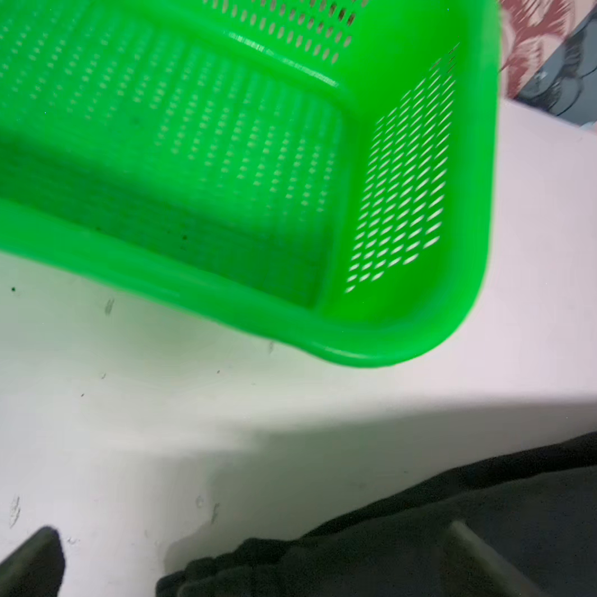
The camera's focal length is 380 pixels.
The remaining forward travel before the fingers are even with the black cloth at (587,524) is 6 cm.
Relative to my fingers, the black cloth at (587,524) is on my right.
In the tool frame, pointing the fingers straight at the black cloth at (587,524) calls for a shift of 17 cm right and 8 cm down.
